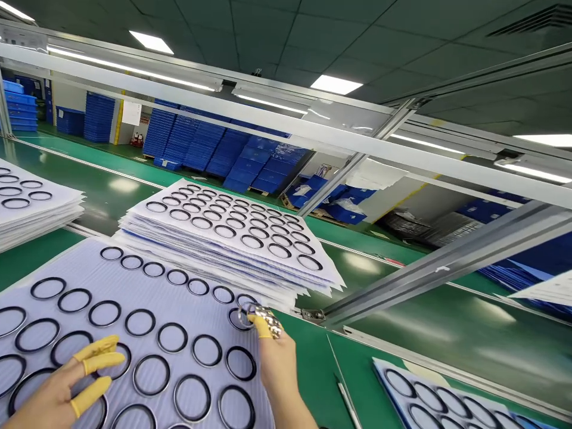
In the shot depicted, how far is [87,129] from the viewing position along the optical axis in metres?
3.173

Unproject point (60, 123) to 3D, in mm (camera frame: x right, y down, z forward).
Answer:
(-5206, -3140, 2728)

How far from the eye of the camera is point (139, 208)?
354mm

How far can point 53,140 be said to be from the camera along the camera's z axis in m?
0.988

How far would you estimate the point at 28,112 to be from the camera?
2.384 feet

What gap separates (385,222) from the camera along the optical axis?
7.804m

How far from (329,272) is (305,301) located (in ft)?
3.193

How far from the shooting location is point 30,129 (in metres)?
0.784

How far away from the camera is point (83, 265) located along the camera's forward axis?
0.902 feet

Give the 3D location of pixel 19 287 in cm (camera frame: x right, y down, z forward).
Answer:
(-44.4, 18.5, 16.9)

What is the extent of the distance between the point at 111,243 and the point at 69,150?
170.4 centimetres

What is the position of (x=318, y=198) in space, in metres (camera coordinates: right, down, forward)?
(0.146, -0.108, 1.149)

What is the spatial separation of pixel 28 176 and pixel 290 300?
918mm

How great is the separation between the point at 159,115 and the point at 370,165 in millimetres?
3919

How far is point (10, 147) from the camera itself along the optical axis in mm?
601

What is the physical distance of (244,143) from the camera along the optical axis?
3826 mm
